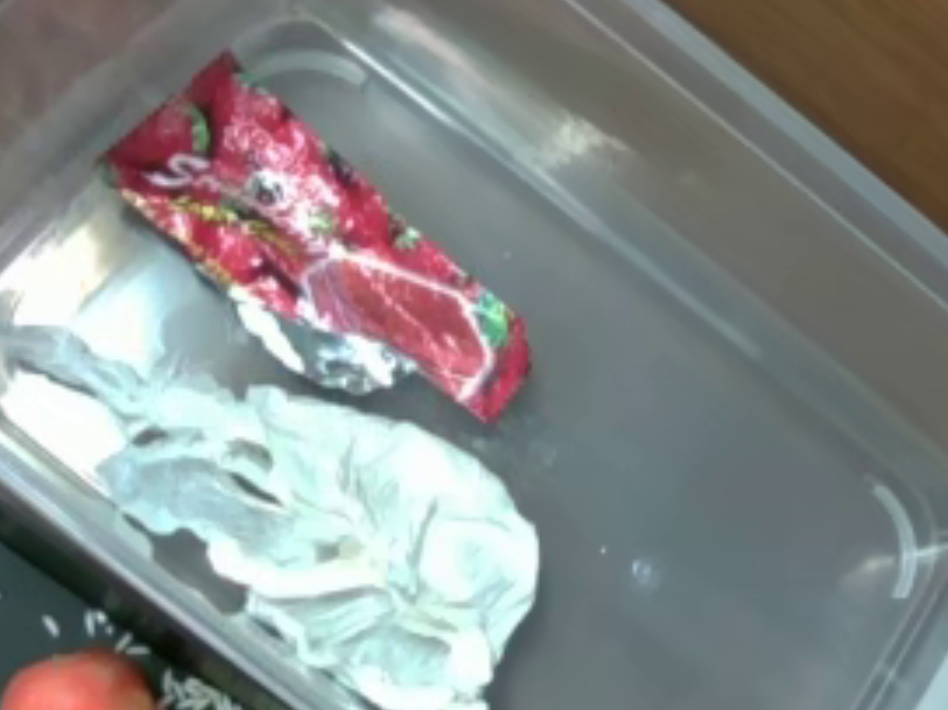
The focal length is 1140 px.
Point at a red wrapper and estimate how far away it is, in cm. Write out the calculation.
Location: (229, 169)
Edge pixels: (157, 109), (494, 415)
Apparent size = sqrt((494 - 157)^2 + (415 - 109)^2) = 455 px
True size: about 13.7 cm
Distance from the camera = focal length * true size / apparent size = 1140 * 13.7 / 455 = 34.3 cm
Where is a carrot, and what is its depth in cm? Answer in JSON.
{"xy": [78, 708], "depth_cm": 28.3}
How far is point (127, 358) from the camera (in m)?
0.333
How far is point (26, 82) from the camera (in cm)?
29.6
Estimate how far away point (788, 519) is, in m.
0.376
